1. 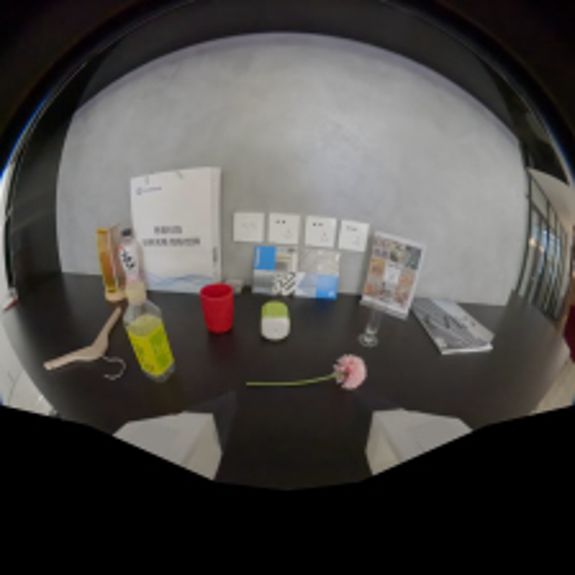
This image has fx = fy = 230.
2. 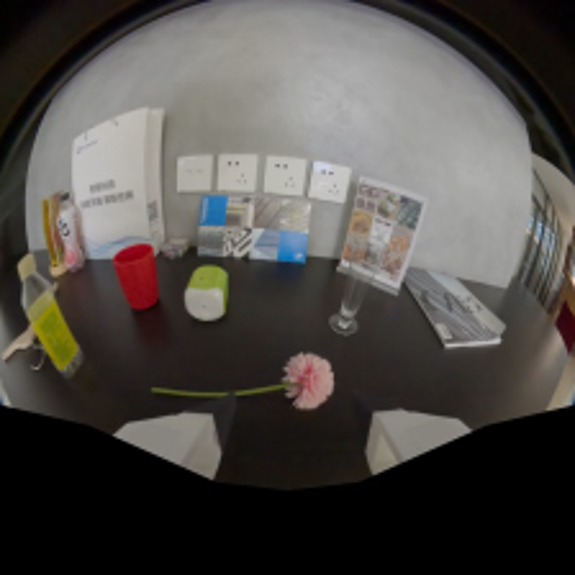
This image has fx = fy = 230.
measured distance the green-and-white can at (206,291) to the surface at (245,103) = 15.5 inches
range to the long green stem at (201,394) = 8.3 inches
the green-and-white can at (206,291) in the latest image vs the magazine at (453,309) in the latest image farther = The magazine
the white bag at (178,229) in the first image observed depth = 20.7 inches
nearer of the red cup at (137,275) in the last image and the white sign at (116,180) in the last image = The red cup
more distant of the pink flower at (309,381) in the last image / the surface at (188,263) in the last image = The surface at (188,263) in the last image
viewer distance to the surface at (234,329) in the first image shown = 18.9 inches
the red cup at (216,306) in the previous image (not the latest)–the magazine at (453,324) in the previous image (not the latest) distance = 25.2 inches
